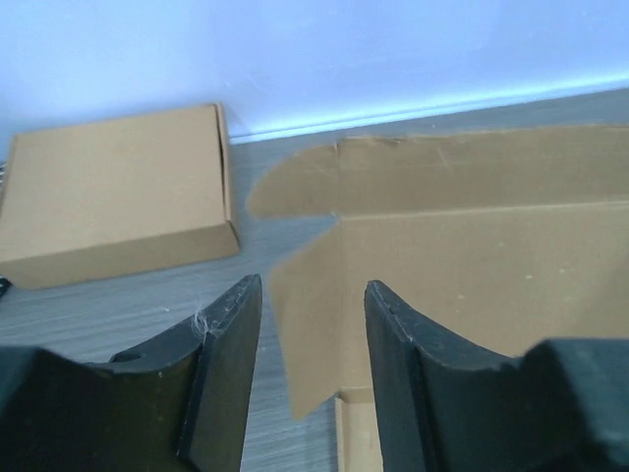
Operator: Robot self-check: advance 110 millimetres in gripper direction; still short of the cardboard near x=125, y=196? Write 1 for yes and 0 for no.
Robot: 1
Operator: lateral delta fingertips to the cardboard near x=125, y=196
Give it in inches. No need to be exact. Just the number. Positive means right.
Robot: -8
